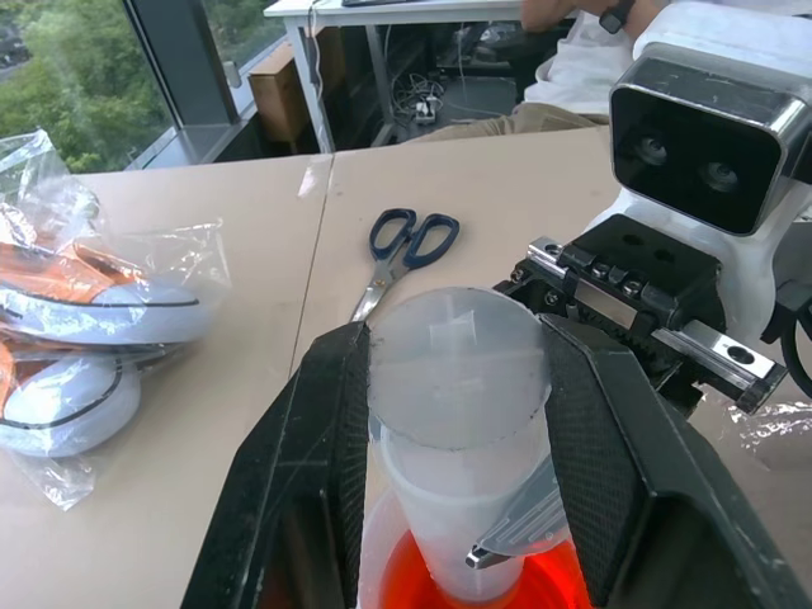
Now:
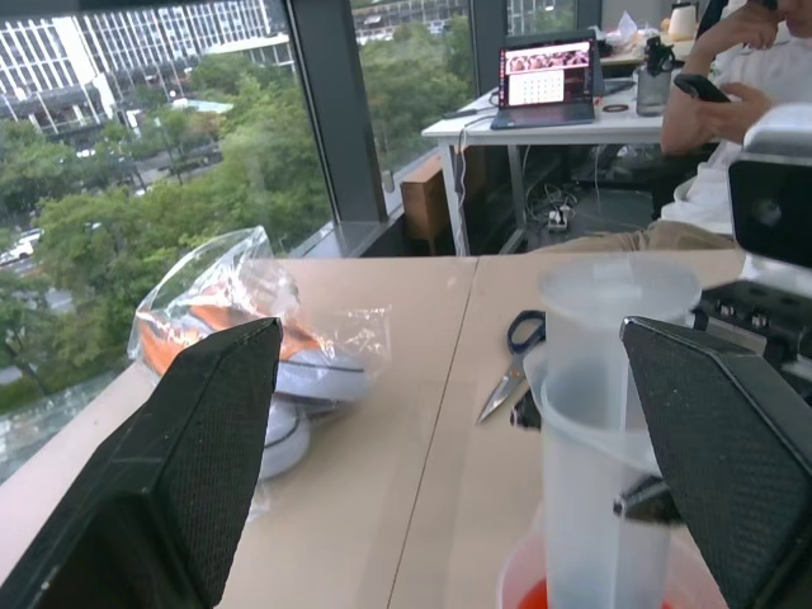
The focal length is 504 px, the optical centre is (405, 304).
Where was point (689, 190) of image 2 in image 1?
[550, 70]
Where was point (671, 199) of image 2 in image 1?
[534, 81]
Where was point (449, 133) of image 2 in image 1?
[296, 12]
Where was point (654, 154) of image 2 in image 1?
[515, 34]
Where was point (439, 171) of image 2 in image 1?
[291, 60]
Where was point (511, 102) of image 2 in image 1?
out of view
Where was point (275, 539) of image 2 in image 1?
[108, 521]
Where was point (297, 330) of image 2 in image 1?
[95, 263]
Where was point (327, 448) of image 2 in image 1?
[166, 399]
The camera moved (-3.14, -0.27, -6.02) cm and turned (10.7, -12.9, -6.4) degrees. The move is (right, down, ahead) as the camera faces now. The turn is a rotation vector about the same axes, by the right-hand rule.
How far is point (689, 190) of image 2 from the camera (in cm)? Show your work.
Same point in image 1: (550, 70)
Lens distortion: small
Corrected for the turn = (550, 70) rotated by (-10.7, 12.9, 6.4) degrees = (691, 184)
Shift in y = 184 − 190 = -6 px, too small to triangulate
Depth ≈ 97.2 cm
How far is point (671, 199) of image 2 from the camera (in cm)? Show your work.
Same point in image 1: (534, 81)
Lens distortion: small
Corrected for the turn = (534, 81) rotated by (-10.7, 12.9, 6.4) degrees = (672, 194)
Shift in y = 194 − 199 = -5 px, too small to triangulate
Depth ≈ 109.4 cm
